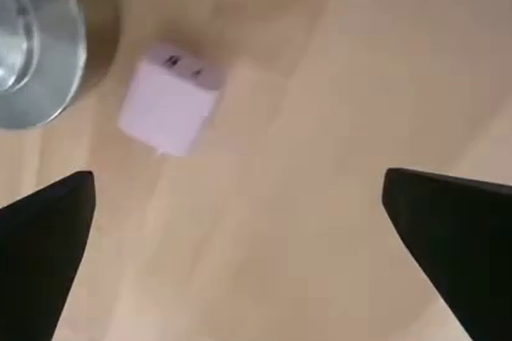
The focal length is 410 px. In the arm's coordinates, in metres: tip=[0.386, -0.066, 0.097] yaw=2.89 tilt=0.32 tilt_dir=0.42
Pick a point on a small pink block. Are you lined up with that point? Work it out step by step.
Small pink block: pixel (167, 101)
Going straight down, the gripper lands at: (283, 46)
Error right in the picture ~ -0.051 m
Error up in the picture ~ -0.022 m
Picture right, in the arm's axes = (cos(yaw), sin(yaw)) = (cos(2.89), sin(2.89)) = (-0.969, 0.249)
Picture up, in the arm's axes = (-sin(yaw), cos(yaw)) = (-0.249, -0.969)
Move = error right * picture right + error up * picture up = -0.051 * (-0.969, 0.249) + (-0.022) * (-0.249, -0.969) = (0.055, 0.009) m
Goal = tip + move = (0.386, -0.066) + (0.055, 0.009) = (0.441, -0.057) m
Length of the move = sqrt(0.055**2 + 0.009**2) = 0.056 m
Lined up (within 0.02 m)? 0.056 >= 0.02, so no
